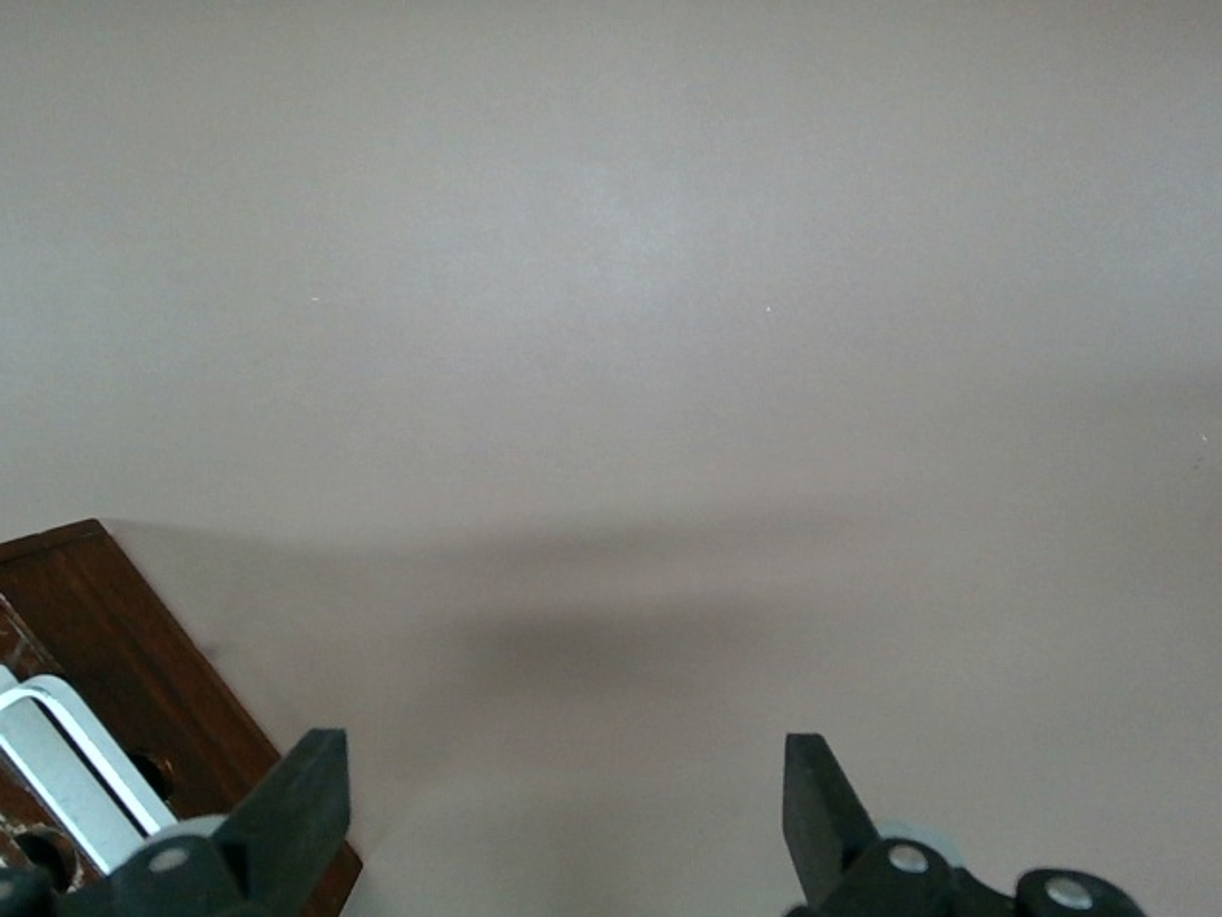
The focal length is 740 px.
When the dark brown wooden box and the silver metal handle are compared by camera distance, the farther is the dark brown wooden box.
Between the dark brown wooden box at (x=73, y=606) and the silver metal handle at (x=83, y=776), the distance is 13 cm.
